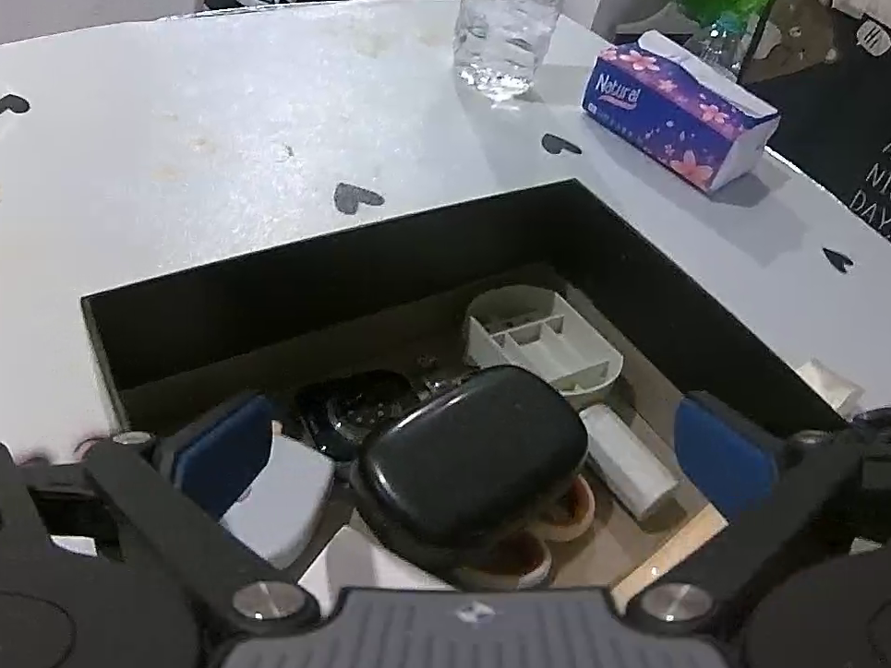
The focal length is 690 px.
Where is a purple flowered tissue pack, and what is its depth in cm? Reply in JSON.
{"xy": [697, 122], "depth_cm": 42.9}
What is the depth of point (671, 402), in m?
0.259
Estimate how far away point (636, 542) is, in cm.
22.6
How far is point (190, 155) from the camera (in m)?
0.344
